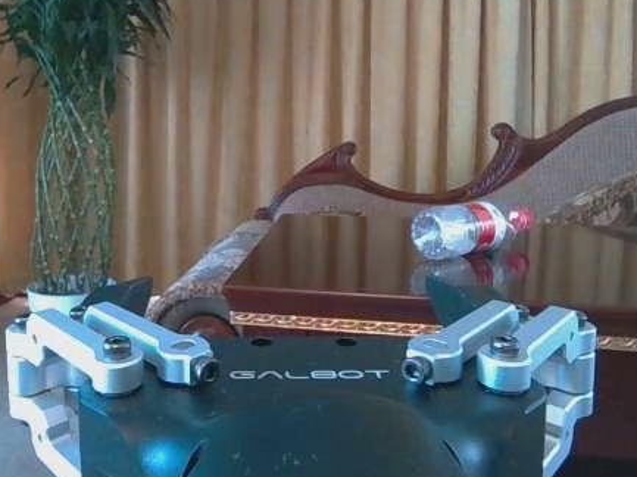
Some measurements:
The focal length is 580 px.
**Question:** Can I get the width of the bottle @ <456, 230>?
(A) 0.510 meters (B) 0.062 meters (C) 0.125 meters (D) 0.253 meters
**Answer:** (B)

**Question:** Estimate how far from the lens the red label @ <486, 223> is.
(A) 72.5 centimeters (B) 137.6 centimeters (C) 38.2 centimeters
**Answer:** (A)

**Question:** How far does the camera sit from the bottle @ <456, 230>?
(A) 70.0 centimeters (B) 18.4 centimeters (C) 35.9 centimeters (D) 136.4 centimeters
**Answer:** (A)

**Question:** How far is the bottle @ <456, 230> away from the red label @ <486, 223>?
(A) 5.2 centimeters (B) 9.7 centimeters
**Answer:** (A)

